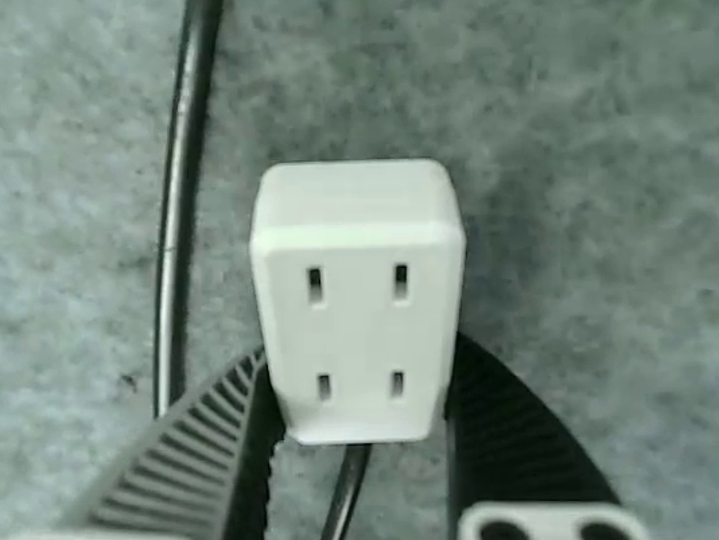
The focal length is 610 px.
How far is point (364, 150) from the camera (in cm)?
9.4
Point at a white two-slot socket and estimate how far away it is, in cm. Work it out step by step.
Pixel: (357, 240)
Edges: (258, 305), (457, 298)
Size in pixels = √((457 − 258)² + (305 − 298)²) = 199 px
Real size ≈ 2.9 cm
Depth = focal length × real size ÷ size in pixels = 610 × 2.9 ÷ 199 = 8.9 cm
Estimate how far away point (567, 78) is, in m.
0.089
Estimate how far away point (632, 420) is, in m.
0.122
